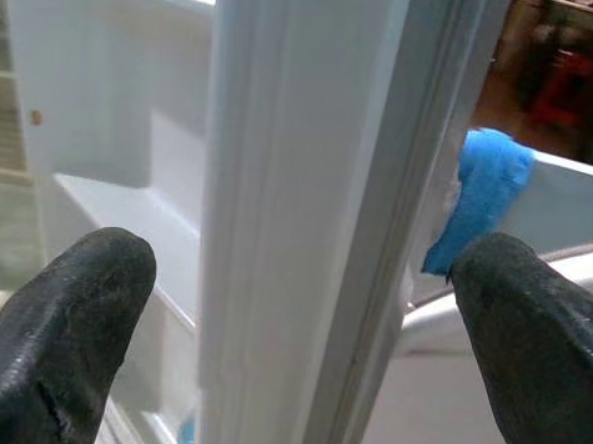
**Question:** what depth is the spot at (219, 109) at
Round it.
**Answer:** 8 in

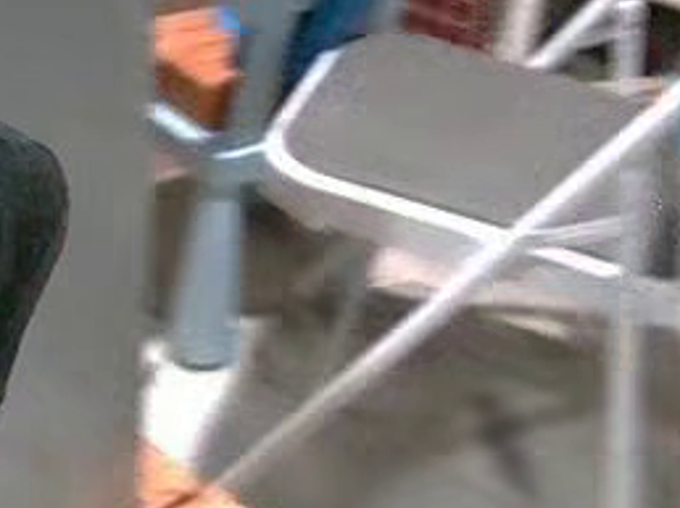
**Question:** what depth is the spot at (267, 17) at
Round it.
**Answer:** 42 in

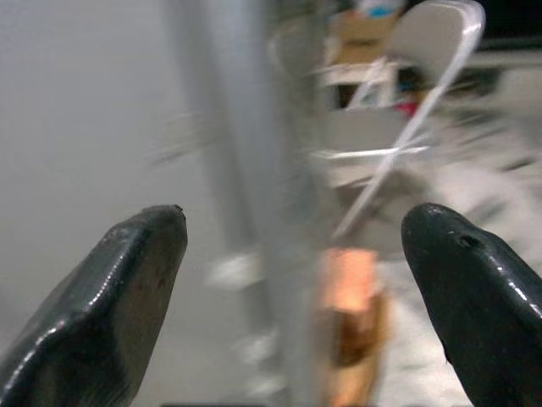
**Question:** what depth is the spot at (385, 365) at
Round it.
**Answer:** 35 in

